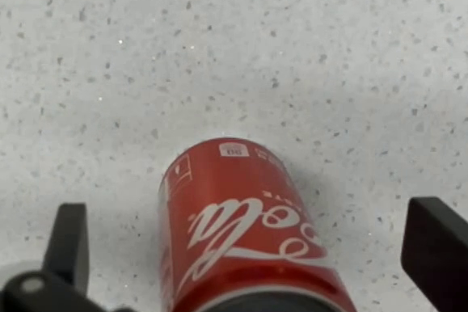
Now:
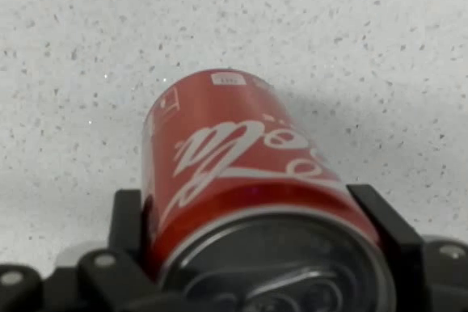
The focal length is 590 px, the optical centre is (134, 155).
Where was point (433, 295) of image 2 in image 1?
on the gripper
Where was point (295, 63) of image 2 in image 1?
[349, 29]
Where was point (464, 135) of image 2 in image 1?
out of view
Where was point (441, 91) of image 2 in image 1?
out of view
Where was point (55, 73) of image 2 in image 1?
[57, 40]
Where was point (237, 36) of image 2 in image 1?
out of view
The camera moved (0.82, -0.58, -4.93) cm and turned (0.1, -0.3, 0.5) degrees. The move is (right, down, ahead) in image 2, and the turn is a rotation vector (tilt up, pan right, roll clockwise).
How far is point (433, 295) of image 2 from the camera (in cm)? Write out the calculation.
In image 1: it moves with the camera, so can't triangulate
Estimated depth ≈ 9.9 cm
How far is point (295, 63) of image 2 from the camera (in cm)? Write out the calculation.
In image 1: (349, 29)
Lens distortion: small
With the camera's turn undone = (349, 29) rotated by (-0.1, 0.3, -0.5) degrees = (351, 28)
Parallax in x = 351 − 295 = 56 px
Pixels from centre = 351 − 134 = 217 px
Depth = (focal length × move right − pixels from centre × move ahead) / parallax = (590 × 0.82 − 217 × (-4.93)) / 56 = (483.8 − (-1069.81)) / 56 = 1553.61 / 56 = 27.7 cm
